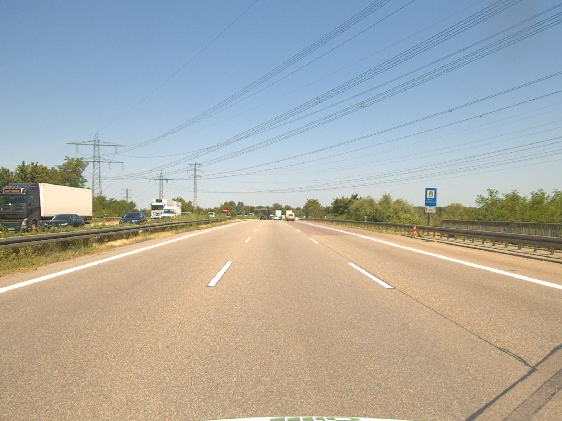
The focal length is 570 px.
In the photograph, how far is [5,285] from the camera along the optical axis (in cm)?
1166

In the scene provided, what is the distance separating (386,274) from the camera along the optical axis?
14313 mm

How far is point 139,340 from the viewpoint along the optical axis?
666cm

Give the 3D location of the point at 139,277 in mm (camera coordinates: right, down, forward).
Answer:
(-3259, 1473, 13082)

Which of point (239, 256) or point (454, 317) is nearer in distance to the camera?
point (454, 317)

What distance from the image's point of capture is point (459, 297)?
34.0 feet

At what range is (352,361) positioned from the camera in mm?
5824

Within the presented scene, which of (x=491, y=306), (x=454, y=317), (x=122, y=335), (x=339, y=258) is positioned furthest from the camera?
(x=339, y=258)

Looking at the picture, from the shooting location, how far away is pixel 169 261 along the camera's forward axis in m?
17.2

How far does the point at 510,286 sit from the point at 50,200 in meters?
45.1

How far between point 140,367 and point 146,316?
2746 mm

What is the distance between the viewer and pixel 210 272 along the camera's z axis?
47.2ft

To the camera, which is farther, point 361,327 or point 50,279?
point 50,279

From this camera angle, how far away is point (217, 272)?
14.3 m

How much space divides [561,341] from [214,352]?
417 centimetres

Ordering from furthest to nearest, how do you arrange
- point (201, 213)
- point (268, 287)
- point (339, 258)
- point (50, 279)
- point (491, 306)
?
point (201, 213)
point (339, 258)
point (50, 279)
point (268, 287)
point (491, 306)

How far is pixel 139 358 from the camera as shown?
5793 mm

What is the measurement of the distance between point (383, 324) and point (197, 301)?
134 inches

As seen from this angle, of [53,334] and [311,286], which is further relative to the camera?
[311,286]

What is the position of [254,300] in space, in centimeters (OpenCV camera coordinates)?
(-46, 149, 980)

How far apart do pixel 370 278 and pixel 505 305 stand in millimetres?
4263

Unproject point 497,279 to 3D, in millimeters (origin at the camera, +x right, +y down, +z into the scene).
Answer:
(5070, 1551, 13238)

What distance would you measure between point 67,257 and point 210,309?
1114cm
